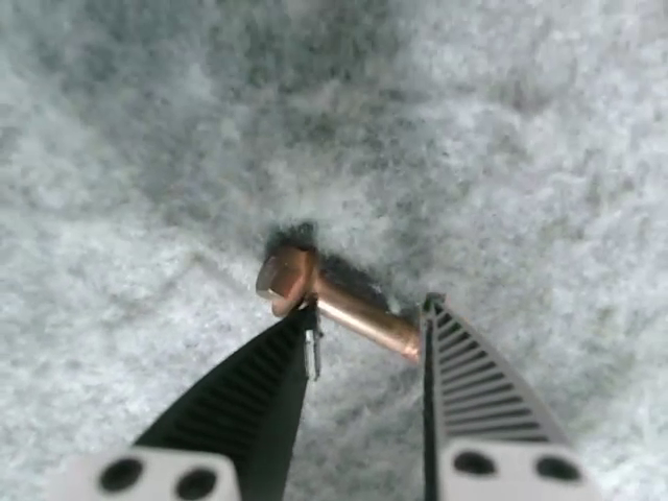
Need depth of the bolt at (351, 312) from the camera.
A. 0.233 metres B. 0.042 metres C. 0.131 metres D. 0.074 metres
C.
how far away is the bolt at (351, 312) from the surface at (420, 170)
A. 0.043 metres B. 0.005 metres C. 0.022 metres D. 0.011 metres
A.
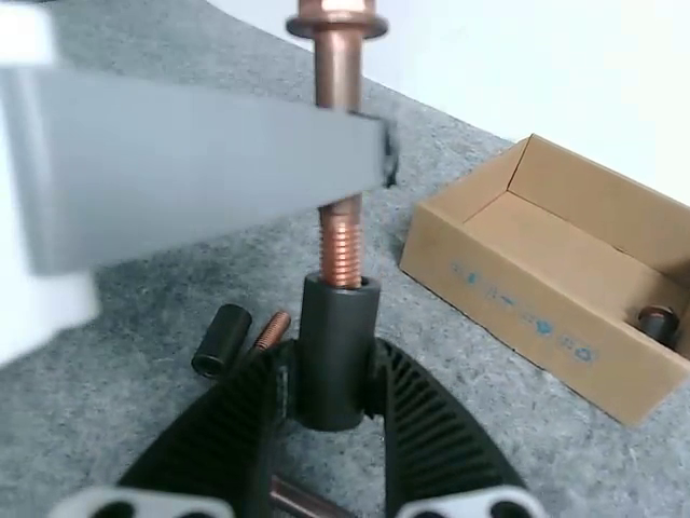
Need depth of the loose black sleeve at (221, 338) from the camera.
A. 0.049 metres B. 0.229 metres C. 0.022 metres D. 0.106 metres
B.
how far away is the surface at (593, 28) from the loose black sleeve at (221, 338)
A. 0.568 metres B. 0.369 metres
B.
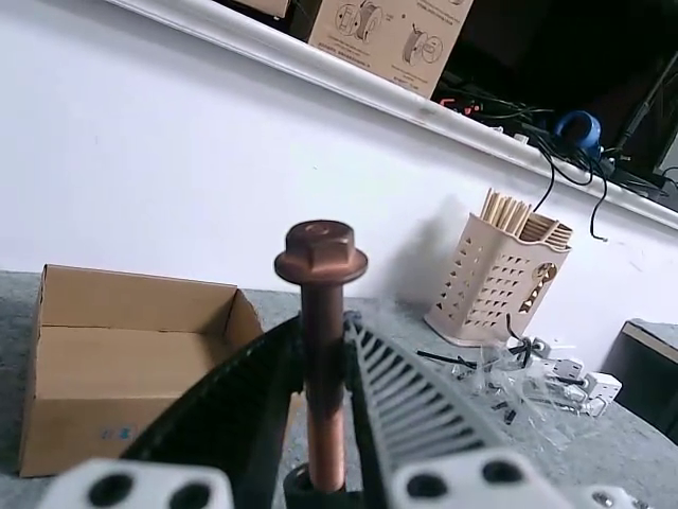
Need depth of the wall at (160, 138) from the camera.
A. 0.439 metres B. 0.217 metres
A.
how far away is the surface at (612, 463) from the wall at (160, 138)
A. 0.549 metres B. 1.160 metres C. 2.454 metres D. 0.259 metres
A.
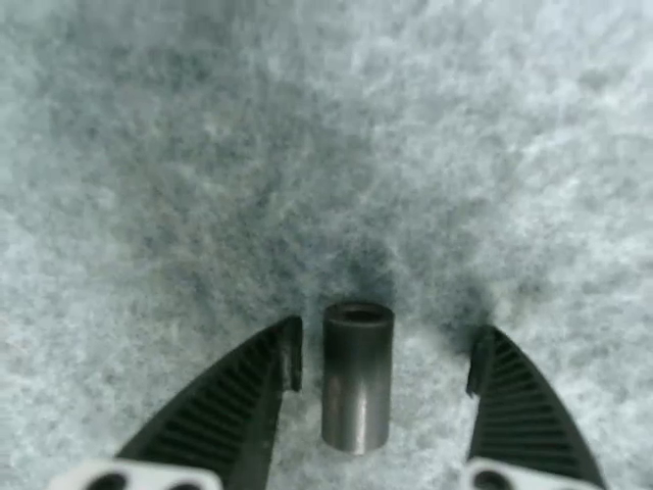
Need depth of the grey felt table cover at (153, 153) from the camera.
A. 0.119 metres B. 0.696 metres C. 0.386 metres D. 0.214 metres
A.
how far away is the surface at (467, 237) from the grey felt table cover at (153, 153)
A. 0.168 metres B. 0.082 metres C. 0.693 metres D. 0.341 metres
B.
